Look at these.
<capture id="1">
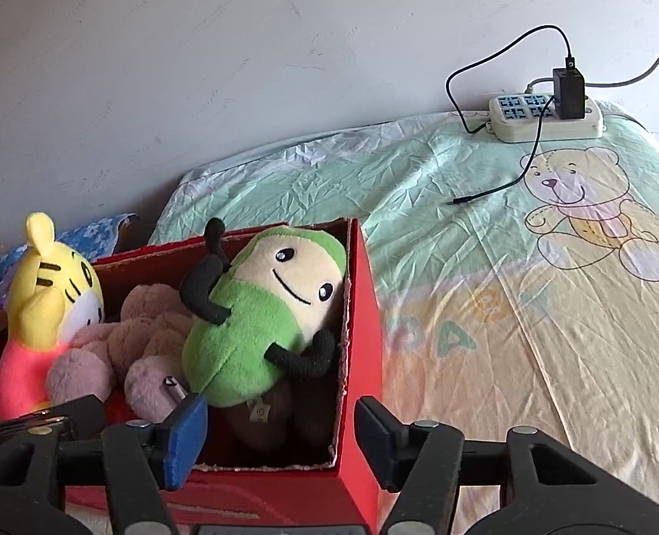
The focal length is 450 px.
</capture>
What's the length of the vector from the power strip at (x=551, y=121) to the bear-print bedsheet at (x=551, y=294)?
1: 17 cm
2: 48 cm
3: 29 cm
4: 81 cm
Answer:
3
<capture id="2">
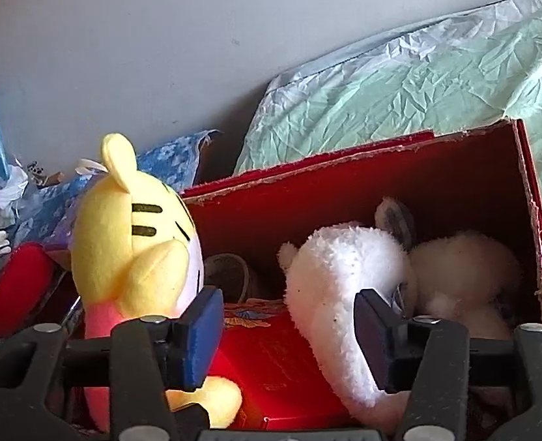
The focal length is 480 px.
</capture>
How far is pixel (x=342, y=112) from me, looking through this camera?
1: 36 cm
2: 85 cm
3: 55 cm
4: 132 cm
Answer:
3
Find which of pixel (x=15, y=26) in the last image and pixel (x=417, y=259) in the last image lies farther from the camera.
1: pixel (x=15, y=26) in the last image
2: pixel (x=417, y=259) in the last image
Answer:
1
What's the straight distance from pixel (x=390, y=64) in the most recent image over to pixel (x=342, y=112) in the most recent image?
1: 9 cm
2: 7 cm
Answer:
1
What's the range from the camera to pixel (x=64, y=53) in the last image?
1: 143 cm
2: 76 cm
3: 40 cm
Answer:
2
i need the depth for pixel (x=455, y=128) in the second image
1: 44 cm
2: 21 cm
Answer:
1
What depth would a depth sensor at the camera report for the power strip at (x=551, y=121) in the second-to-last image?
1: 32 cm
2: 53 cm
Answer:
2
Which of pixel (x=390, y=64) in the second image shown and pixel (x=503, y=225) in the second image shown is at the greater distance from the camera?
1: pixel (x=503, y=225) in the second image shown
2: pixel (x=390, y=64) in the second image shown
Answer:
2
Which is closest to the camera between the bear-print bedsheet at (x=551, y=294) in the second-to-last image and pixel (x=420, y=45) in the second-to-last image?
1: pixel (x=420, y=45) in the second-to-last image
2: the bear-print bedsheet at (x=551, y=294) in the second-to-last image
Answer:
2
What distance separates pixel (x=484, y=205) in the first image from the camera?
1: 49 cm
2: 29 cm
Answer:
1
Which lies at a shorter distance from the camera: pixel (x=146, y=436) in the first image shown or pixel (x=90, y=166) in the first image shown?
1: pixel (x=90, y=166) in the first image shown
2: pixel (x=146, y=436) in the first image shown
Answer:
2
